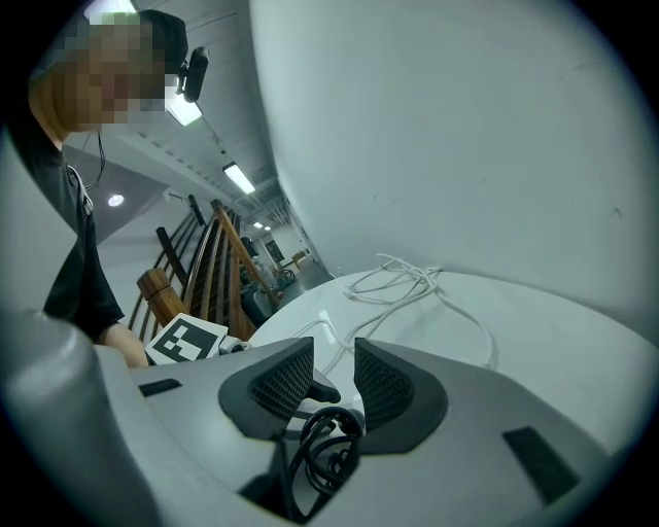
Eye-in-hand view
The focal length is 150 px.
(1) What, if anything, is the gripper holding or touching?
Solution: The jaws are apart and don't clearly grip anything, though a coiled black cable is visible in the gap between them.
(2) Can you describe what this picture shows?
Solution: A wide-angle view from a gripper shows its dark jaws over a white table with cables on it, next to a white wall, with a person in a cap and a wooden railing off to the left.
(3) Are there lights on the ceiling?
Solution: Yes, several lights are on overhead.
(4) Give me the range from the camera to point (332,241).
Solution: The depth is 1379 millimeters.
